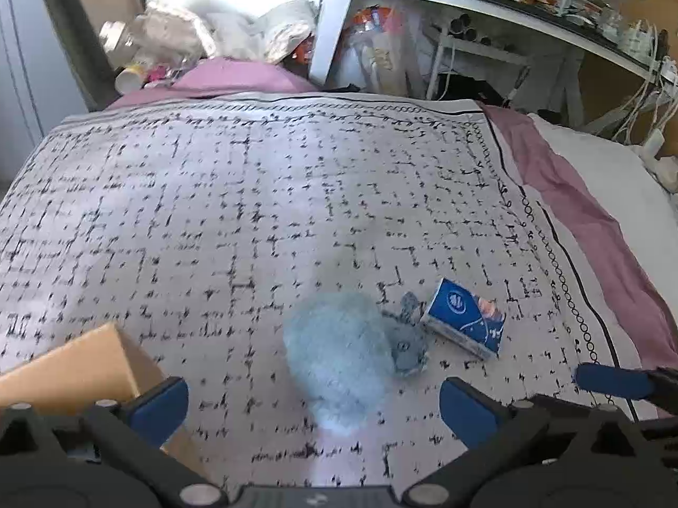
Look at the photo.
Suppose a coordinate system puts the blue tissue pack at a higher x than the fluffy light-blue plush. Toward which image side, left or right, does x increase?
right

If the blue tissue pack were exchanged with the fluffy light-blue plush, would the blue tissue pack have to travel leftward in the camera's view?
yes

